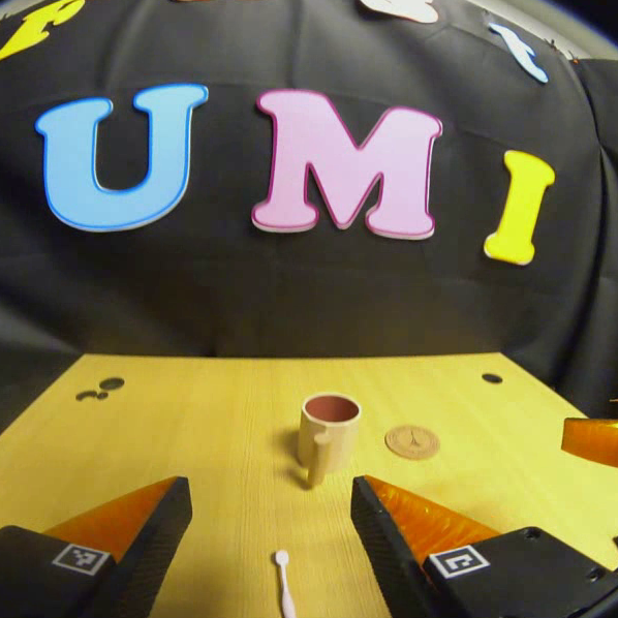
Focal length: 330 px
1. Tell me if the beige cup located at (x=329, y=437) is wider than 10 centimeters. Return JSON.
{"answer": false}
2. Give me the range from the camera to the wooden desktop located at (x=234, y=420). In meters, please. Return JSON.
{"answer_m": 0.516}
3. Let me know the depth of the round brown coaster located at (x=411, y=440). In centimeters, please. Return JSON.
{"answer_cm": 46.7}
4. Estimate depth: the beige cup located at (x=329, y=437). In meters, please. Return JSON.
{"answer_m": 0.353}
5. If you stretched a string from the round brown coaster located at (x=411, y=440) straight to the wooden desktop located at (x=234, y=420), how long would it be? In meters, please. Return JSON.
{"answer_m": 0.288}
